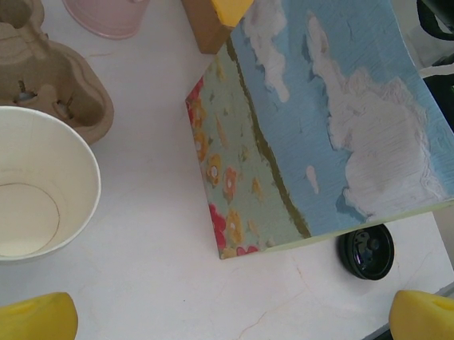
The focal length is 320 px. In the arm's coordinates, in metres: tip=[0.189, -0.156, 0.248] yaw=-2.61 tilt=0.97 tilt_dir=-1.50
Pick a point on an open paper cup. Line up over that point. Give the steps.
Open paper cup: at (27, 192)
Where the gripper would land: (88, 314)
Error right in the image ≈ -0.066 m
Error up in the image ≈ 0.095 m
Image right, in the arm's axes = (cos(yaw), sin(yaw)) = (cos(-2.61), sin(-2.61)) = (-0.862, -0.507)
Image up, in the arm's axes = (-sin(yaw), cos(yaw)) = (0.507, -0.862)
Move = error right · image right + error up · image up = -0.066 · (-0.862, -0.507) + 0.095 · (0.507, -0.862) = (0.105, -0.048) m
New position = tip + move = (0.189, -0.156) + (0.105, -0.048) = (0.294, -0.204) m
Length of the move = √(0.105² + (-0.048)²) = 0.115 m
Lined up already (within 0.02 m)? 0.115 ≥ 0.02, so no
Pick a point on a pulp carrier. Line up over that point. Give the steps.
Pulp carrier: at (36, 72)
Where the gripper would land: (88, 314)
Error right in the image ≈ -0.082 m
Error up in the image ≈ 0.205 m
Image right, in the arm's axes = (cos(yaw), sin(yaw)) = (cos(-2.61), sin(-2.61)) = (-0.862, -0.507)
Image up, in the arm's axes = (-sin(yaw), cos(yaw)) = (0.507, -0.862)
Move = error right · image right + error up · image up = -0.082 · (-0.862, -0.507) + 0.205 · (0.507, -0.862) = (0.175, -0.135) m
New position = tip + move = (0.189, -0.156) + (0.175, -0.135) = (0.364, -0.291) m
Length of the move = √(0.175² + (-0.135)²) = 0.221 m
Lined up already (within 0.02 m)? 0.221 ≥ 0.02, so no
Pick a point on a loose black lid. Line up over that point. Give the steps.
Loose black lid: at (366, 251)
Where the gripper would land: (88, 314)
Error right in the image ≈ 0.385 m
Error up in the image ≈ 0.088 m
Image right, in the arm's axes = (cos(yaw), sin(yaw)) = (cos(-2.61), sin(-2.61)) = (-0.862, -0.507)
Image up, in the arm's axes = (-sin(yaw), cos(yaw)) = (0.507, -0.862)
Move = error right · image right + error up · image up = 0.385 · (-0.862, -0.507) + 0.088 · (0.507, -0.862) = (-0.287, -0.271) m
New position = tip + move = (0.189, -0.156) + (-0.287, -0.271) = (-0.098, -0.427) m
Length of the move = √((-0.287)² + (-0.271)²) = 0.395 m
Lined up already (within 0.02 m)? 0.395 ≥ 0.02, so no
